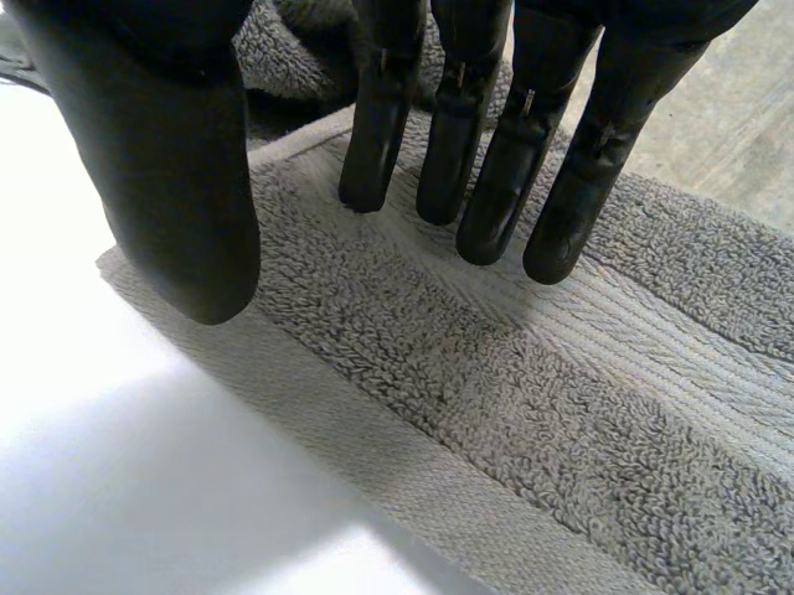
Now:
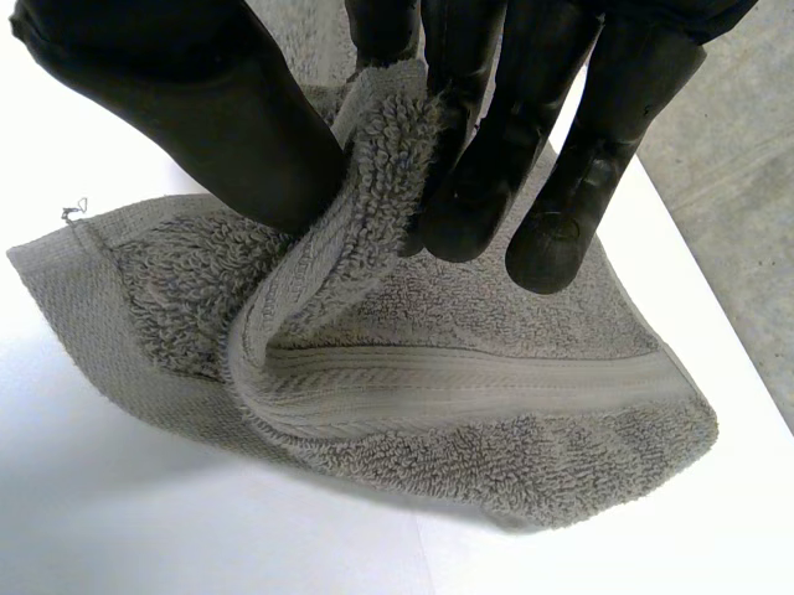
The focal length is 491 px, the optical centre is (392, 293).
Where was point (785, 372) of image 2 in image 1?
out of view
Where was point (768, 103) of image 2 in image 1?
[730, 88]
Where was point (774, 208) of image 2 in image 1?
[778, 185]
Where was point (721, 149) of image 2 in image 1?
[699, 142]
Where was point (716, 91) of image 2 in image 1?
[672, 89]
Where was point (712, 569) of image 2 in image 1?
out of view
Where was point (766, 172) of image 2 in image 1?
[754, 153]
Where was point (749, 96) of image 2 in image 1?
[708, 85]
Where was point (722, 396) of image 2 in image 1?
out of view
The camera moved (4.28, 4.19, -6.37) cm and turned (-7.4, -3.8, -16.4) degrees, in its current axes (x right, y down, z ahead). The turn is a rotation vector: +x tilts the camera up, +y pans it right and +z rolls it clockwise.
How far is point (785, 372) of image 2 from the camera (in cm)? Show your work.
In image 1: out of view, so can't triangulate
Depth ≈ 52.8 cm
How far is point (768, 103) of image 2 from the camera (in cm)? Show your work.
In image 1: (730, 88)
Lens distortion: small
With the camera's turn undone = (730, 88) rotated by (7.4, 3.8, 16.4) degrees = (860, 120)
Disparity in x = 860 - 768 = 92 px
Pixels from centre = 860 - 392 = 468 px
Depth = (focal length · move right - pixels from centre · move ahead) / disparity = (491 · 4.28 - 468 · (-6.37)) / 92 = (2101.48 - (-2981.16)) / 92 = 5082.64 / 92 = 55.2 cm
